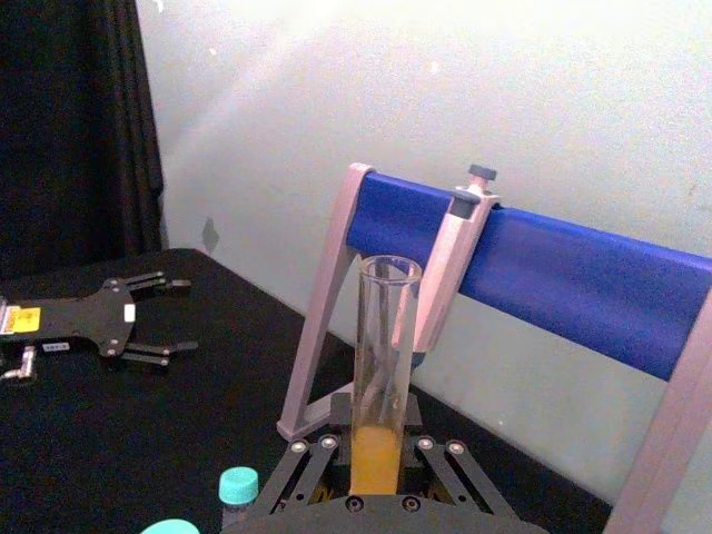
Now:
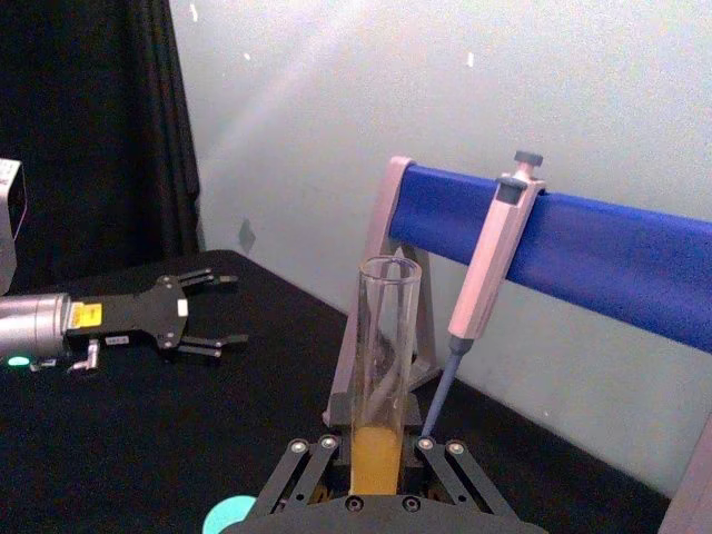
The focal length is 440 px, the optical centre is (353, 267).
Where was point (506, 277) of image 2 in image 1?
[459, 290]
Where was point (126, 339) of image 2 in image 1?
[66, 346]
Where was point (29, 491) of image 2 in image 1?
out of view
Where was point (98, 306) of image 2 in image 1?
[36, 310]
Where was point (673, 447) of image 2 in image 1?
[617, 459]
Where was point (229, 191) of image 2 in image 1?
[192, 189]
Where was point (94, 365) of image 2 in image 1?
[28, 374]
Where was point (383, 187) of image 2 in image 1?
[341, 194]
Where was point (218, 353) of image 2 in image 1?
[165, 361]
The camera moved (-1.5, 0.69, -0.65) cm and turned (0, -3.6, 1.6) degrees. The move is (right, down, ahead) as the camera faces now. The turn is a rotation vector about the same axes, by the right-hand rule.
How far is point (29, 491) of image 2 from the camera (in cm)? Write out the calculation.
Match in image 1: out of view, so can't triangulate
Estimated depth ≈ 37.2 cm
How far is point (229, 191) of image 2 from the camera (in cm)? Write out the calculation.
Match in image 1: (192, 189)
Lens distortion: small
Without the rotation = (192, 189) rotated by (0, 3.6, -1.6) degrees = (221, 195)
Shift in x = 221 - 229 = -8 px, too small to triangulate
Estimated depth ≈ 88.8 cm
